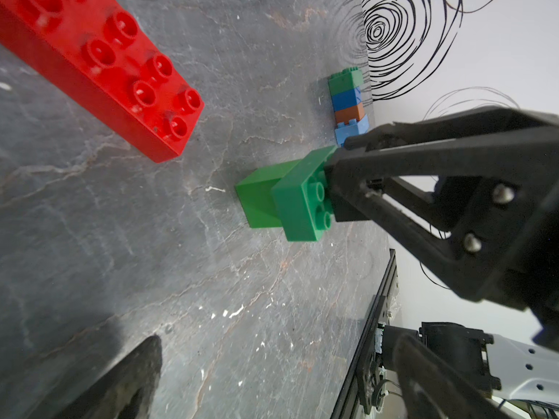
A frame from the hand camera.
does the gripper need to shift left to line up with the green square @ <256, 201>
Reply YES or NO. YES
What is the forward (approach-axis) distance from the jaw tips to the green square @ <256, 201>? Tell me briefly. Looking down the gripper's axis, the fingertips are behind the green square @ <256, 201> by 8.2 cm.
